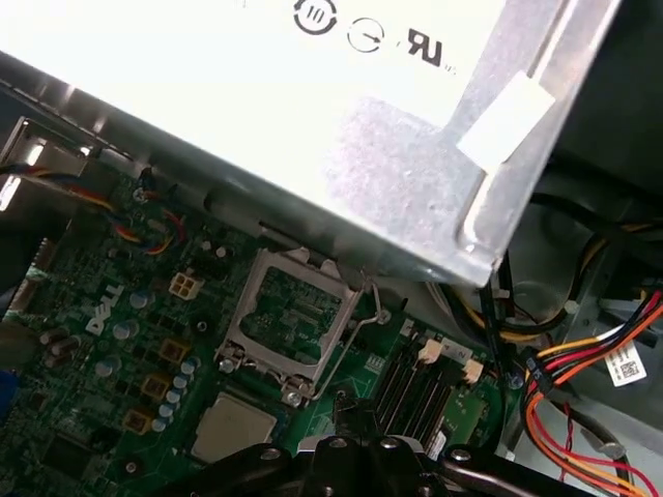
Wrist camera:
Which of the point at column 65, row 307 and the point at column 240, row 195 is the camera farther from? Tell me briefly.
Looks like the point at column 65, row 307.

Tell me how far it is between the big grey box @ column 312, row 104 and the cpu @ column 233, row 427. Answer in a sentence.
It's about 0.172 metres.

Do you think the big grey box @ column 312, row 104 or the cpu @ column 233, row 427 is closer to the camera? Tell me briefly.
Looks like the big grey box.

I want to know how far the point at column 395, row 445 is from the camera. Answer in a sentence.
I'd say 0.104 metres.

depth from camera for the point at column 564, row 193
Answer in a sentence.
It's 0.217 metres away.

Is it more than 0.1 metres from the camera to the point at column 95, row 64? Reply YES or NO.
NO

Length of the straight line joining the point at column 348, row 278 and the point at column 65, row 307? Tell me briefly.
~0.140 metres

